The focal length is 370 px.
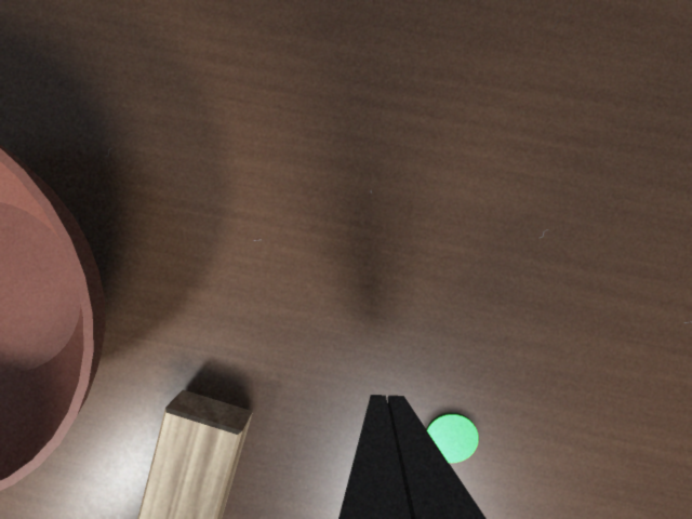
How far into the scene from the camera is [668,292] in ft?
0.467

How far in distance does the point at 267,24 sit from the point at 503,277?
12.8 centimetres

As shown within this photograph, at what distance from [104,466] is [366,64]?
19.9 cm

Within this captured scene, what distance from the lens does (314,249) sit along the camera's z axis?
0.146 metres

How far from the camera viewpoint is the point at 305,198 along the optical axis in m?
0.143

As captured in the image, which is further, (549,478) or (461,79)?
(549,478)

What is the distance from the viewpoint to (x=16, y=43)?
5.52 inches

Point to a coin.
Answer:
[454, 436]

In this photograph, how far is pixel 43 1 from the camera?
0.451ft

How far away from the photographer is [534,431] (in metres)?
0.153

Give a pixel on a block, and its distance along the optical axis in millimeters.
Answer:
(195, 458), 143 millimeters

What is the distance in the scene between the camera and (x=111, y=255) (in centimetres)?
15.0

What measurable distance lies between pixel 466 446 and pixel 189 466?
11.0cm

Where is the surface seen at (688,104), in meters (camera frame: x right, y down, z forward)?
(0.122, -0.055, 0.133)

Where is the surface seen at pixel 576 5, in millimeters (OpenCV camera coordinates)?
(80, -88, 130)

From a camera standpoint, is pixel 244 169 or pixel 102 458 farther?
pixel 102 458

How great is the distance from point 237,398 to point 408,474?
0.310 ft

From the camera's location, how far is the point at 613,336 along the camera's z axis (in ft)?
0.478
